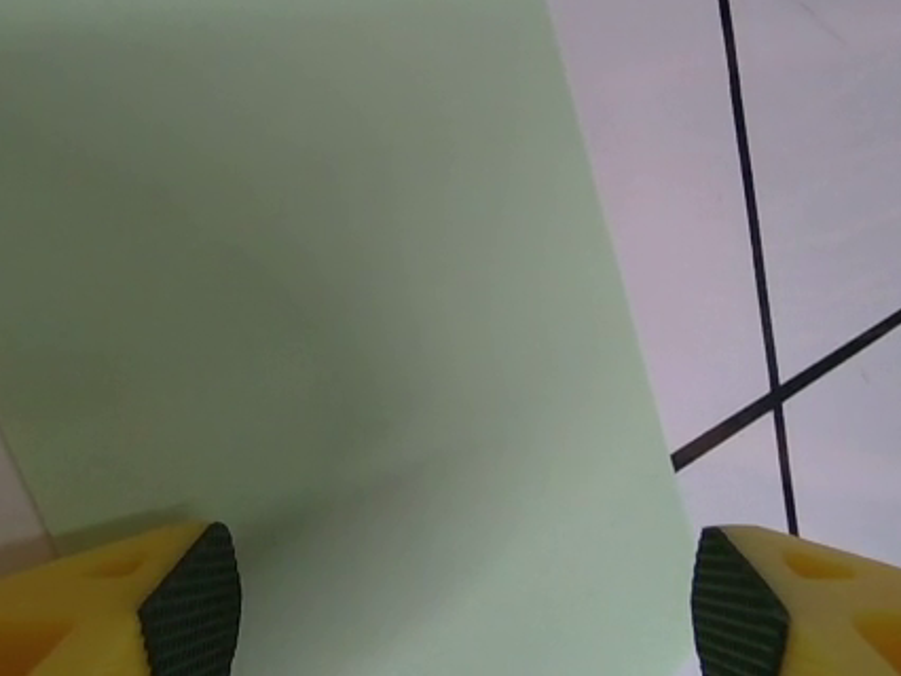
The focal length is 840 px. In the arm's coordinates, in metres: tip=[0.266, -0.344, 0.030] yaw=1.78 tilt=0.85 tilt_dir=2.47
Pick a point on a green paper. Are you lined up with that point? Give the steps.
Green paper: pixel (187, 30)
Where the gripper would land if lowered vertically: (352, 521)
Offset right in the picture ≈ -0.024 m
Offset up in the picture ≈ 0.060 m
Picture right, in the arm's axes = (cos(yaw), sin(yaw)) = (cos(1.78), sin(1.78)) = (-0.208, 0.978)
Picture up, in the arm's axes = (-sin(yaw), cos(yaw)) = (-0.978, -0.208)
Move = offset right × picture right + offset up × picture up = -0.024 × (-0.208, 0.978) + 0.060 × (-0.978, -0.208) = (-0.054, -0.036) m
Target = tip + move = (0.266, -0.344) + (-0.054, -0.036) = (0.212, -0.380) m
Distance to move = √((-0.054)² + (-0.036)²) = 0.065 m
Lined up (within 0.02 m)? 0.065 ≥ 0.02, so no
